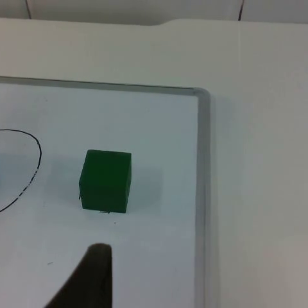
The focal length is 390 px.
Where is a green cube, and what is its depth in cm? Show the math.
Pixel: (105, 180)
Edges: (102, 212), (107, 150)
Size in the image = sqrt((107 - 102)^2 + (212 - 150)^2) = 62 px
Physical size ≈ 6.8 cm
Distance from the camera = focal length * physical size / size in the image = 390 * 6.8 / 62 = 42.8 cm
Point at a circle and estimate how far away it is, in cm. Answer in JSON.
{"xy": [39, 161], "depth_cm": 48.5}
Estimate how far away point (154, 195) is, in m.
0.443
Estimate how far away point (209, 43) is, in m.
0.653
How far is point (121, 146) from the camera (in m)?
0.498
